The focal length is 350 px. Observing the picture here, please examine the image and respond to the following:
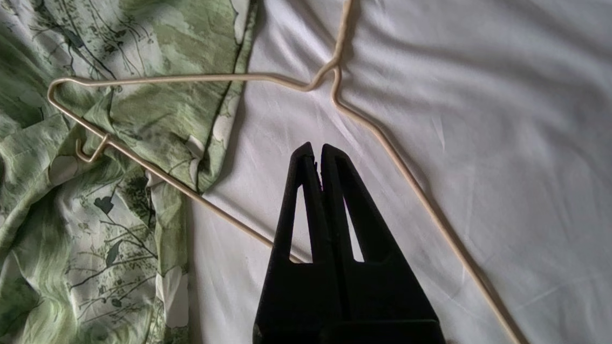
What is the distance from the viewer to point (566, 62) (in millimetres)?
179

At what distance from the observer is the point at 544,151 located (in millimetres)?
187

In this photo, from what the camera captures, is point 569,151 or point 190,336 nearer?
point 569,151

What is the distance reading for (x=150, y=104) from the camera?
0.807ft

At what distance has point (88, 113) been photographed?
0.855 feet

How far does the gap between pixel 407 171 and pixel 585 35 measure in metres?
0.108

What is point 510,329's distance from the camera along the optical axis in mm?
204

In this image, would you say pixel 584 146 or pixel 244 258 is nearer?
pixel 584 146

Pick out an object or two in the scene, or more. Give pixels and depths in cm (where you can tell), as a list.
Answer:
- shirt (107, 39): 23.5 cm
- bed (485, 108): 19.2 cm
- hanger (378, 130)

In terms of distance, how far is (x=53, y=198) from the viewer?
28.5cm

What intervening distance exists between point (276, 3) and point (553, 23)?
0.149 metres

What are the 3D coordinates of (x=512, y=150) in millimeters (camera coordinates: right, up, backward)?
(111, 12, -191)

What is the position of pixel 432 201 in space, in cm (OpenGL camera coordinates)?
(7.4, -1.8, -20.8)

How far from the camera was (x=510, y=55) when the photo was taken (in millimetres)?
185

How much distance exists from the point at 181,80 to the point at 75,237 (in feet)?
0.571

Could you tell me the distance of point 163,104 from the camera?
0.243m

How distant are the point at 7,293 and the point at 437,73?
0.398m
